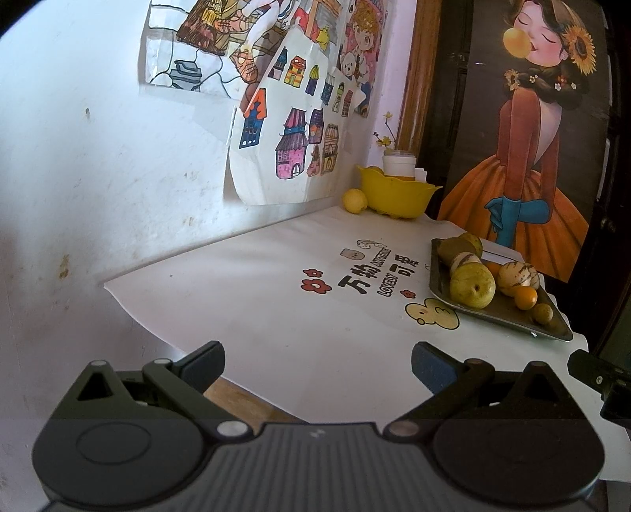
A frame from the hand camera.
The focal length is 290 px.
If I exchange the positions of the yellow fruit at x=353, y=199 and the orange at x=524, y=294, which way does the yellow fruit at x=353, y=199 travel in this photo, left or right?
=> right
Should a rope on the orange at x=524, y=294 be pulled rightwards to centre it in the frame?
=> no
